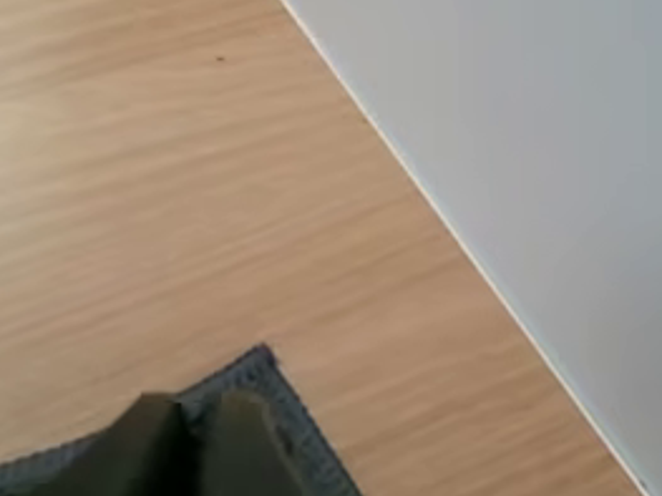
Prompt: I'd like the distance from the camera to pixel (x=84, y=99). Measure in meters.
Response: Looks like 0.234 meters.

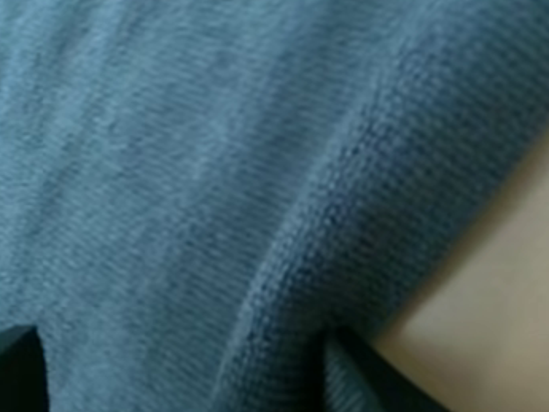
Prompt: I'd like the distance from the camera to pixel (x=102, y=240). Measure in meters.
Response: Looks like 0.150 meters.

